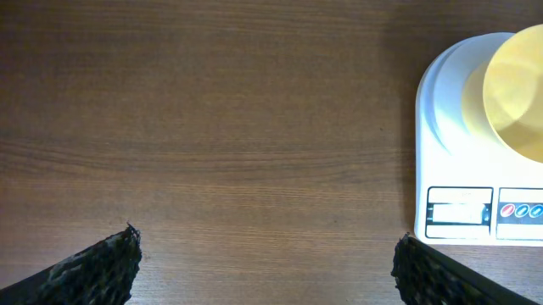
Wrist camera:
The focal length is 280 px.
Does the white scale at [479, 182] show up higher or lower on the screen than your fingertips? higher
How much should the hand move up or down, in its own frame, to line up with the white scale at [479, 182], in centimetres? down 8.0 centimetres
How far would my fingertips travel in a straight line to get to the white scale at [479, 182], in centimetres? approx. 28.7 centimetres
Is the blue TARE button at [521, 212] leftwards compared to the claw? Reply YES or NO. NO
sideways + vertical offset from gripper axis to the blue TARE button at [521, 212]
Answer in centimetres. right 26.1 centimetres, down 10.9 centimetres
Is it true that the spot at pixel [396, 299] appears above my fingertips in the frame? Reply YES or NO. NO
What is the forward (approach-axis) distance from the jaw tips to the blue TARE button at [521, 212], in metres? approx. 0.158 metres
